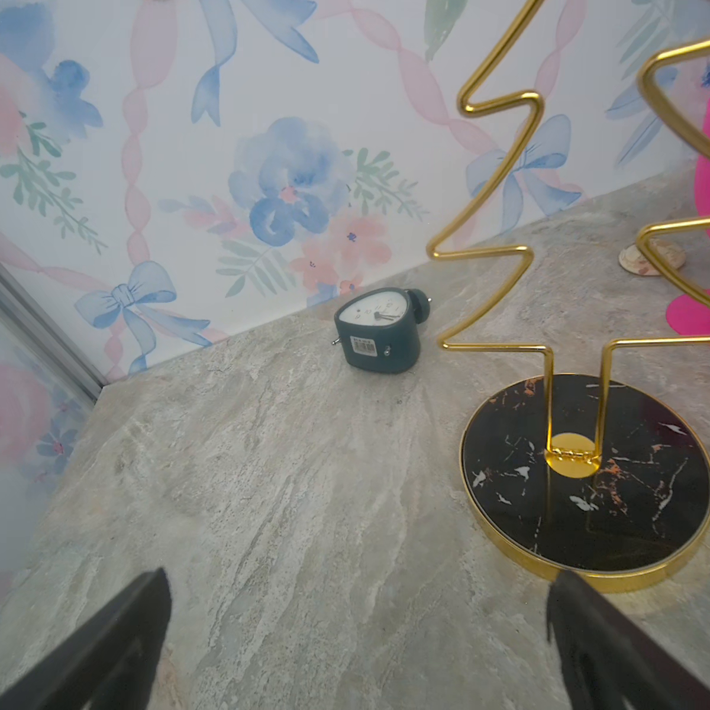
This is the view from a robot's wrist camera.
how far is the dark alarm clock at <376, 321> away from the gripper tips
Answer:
approx. 33.0 centimetres
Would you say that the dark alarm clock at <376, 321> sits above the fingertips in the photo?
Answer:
yes
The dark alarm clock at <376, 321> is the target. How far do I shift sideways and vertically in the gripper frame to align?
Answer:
2.4 centimetres right / 5.9 centimetres down
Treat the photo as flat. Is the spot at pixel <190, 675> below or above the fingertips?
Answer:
below
